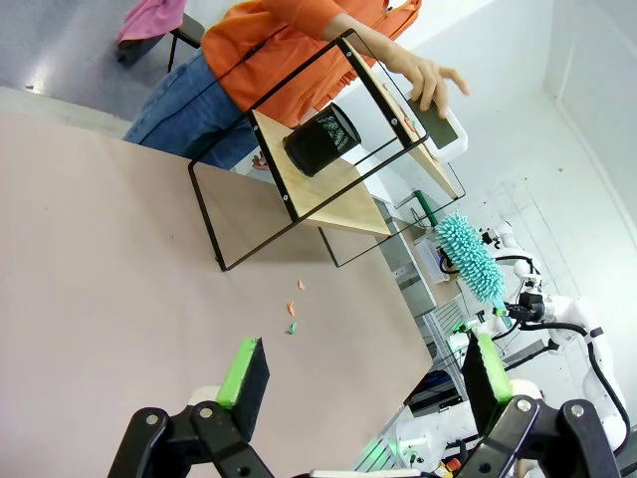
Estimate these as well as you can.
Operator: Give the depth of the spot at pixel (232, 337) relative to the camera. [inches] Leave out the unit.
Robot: 19.6
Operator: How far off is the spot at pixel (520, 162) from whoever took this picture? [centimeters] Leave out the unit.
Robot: 316.5
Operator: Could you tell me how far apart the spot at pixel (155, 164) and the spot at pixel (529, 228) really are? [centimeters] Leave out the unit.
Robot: 347.8
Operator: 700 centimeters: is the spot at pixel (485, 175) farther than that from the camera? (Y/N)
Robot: N
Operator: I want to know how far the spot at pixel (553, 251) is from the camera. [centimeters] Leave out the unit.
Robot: 296.3
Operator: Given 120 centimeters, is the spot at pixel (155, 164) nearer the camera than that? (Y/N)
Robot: Y
